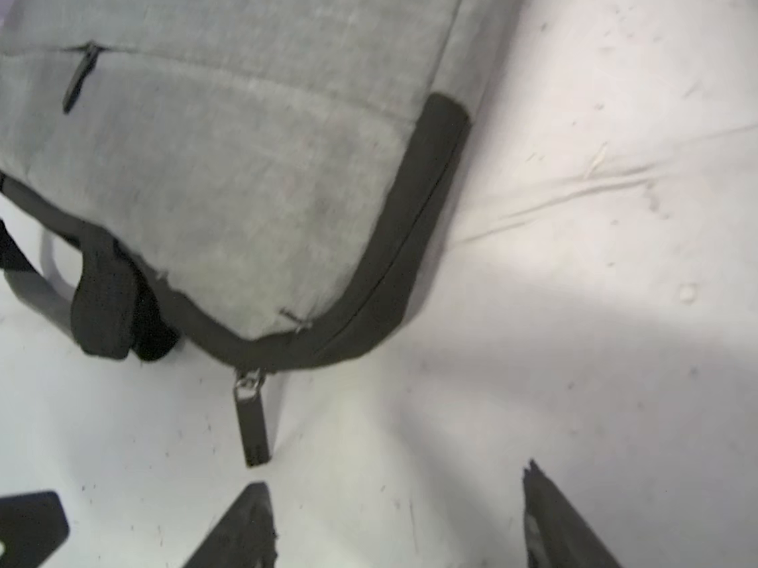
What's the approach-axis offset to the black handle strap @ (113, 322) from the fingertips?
about 8.8 cm

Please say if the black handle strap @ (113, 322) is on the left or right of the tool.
left

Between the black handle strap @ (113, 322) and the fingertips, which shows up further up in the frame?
the black handle strap @ (113, 322)

